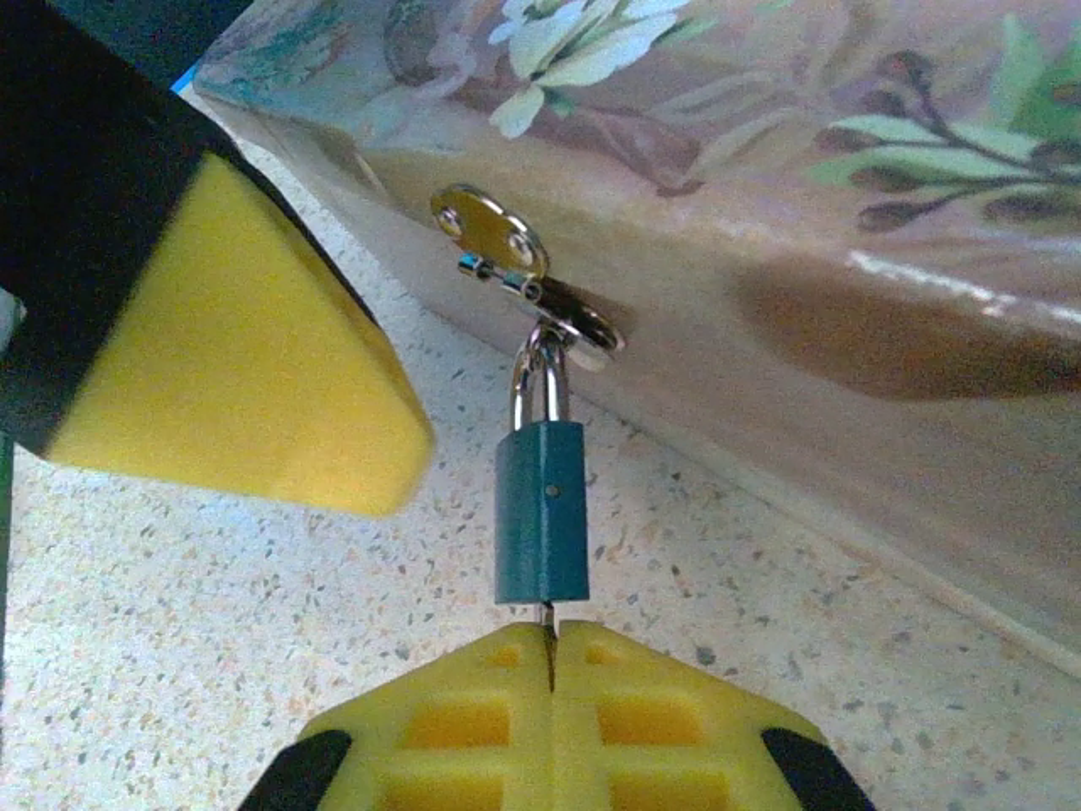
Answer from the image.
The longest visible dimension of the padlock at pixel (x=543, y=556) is 4 cm.
